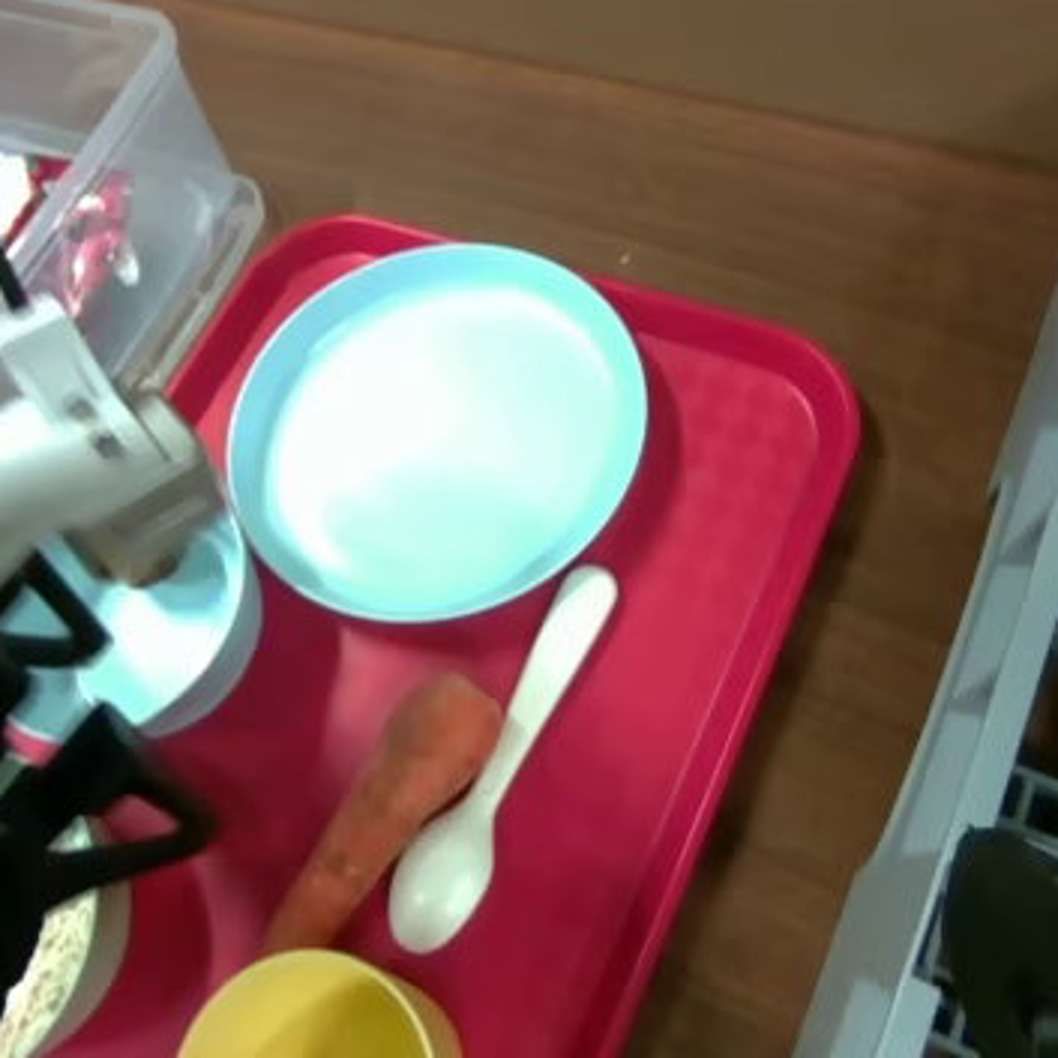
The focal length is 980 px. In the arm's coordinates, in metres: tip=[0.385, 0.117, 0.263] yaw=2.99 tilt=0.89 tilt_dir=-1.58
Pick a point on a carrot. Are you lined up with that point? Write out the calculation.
Carrot: pixel (445, 723)
Where the gripper would land, going straight down: (614, 952)
Offset right in the picture ≈ -0.055 m
Offset up in the picture ≈ 0.073 m
Picture right, in the arm's axes = (cos(yaw), sin(yaw)) = (cos(2.99), sin(2.99)) = (-0.989, 0.151)
Picture up, in the arm's axes = (-sin(yaw), cos(yaw)) = (-0.151, -0.989)
Move = offset right × picture right + offset up × picture up = -0.055 × (-0.989, 0.151) + 0.073 × (-0.151, -0.989) = (0.043, -0.081) m
Goal = tip + move = (0.385, 0.117) + (0.043, -0.081) = (0.428, 0.036) m
Length of the move = √(0.043² + (-0.081)²) = 0.092 m
Lined up (within 0.02 m)? 0.092 ≥ 0.02, so no
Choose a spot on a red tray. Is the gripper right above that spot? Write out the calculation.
Red tray: pixel (711, 543)
Where the gripper would land, going straight down: (614, 952)
Offset right in the picture ≈ 0.046 m
Offset up in the picture ≈ 0.150 m
Picture right, in the arm's axes = (cos(yaw), sin(yaw)) = (cos(2.99), sin(2.99)) = (-0.989, 0.151)
Picture up, in the arm's axes = (-sin(yaw), cos(yaw)) = (-0.151, -0.989)
Move = offset right × picture right + offset up × picture up = 0.046 × (-0.989, 0.151) + 0.150 × (-0.151, -0.989) = (-0.068, -0.141) m
Goal = tip + move = (0.385, 0.117) + (-0.068, -0.141) = (0.317, -0.024) m
Length of the move = √((-0.068)² + (-0.141)²) = 0.157 m
Lined up (within 0.02 m)? 0.157 ≥ 0.02, so no
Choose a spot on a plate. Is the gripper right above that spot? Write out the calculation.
Plate: pixel (439, 430)
Where the gripper would land, going straight down: (614, 952)
Offset right in the picture ≈ -0.067 m
Offset up in the picture ≈ 0.211 m
Picture right, in the arm's axes = (cos(yaw), sin(yaw)) = (cos(2.99), sin(2.99)) = (-0.989, 0.151)
Picture up, in the arm's axes = (-sin(yaw), cos(yaw)) = (-0.151, -0.989)
Move = offset right × picture right + offset up × picture up = -0.067 × (-0.989, 0.151) + 0.211 × (-0.151, -0.989) = (0.034, -0.219) m
Goal = tip + move = (0.385, 0.117) + (0.034, -0.219) = (0.419, -0.102) m
Length of the move = √(0.034² + (-0.219)²) = 0.222 m
Lined up (within 0.02 m)? 0.222 ≥ 0.02, so no
